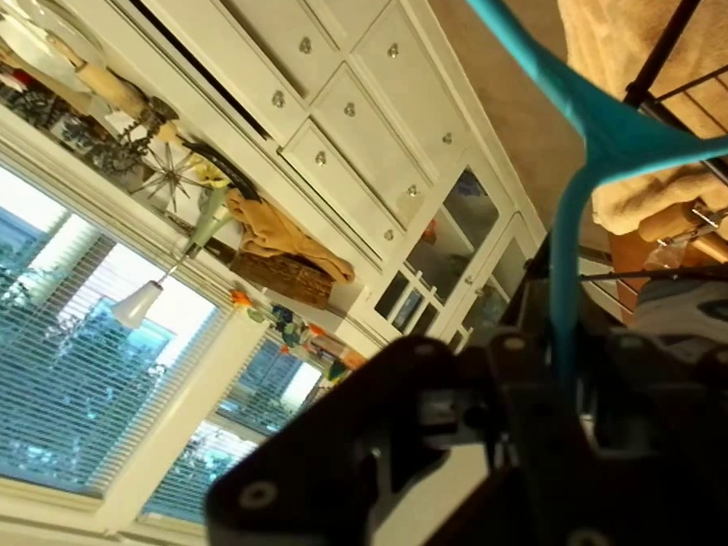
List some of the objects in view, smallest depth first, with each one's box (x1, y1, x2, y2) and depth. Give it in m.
1. wooden rolling pin: [47, 34, 180, 143], 1.443 m
2. white drawer cabinet: [282, 122, 403, 259], 1.795 m
3. white drawer cabinet: [312, 66, 430, 227], 1.809 m
4. brown cloth: [226, 189, 354, 284], 1.833 m
5. white drawer cabinet: [353, 0, 471, 172], 1.897 m
6. wicker basket: [230, 252, 333, 309], 1.944 m
7. window blind: [144, 339, 320, 523], 2.611 m

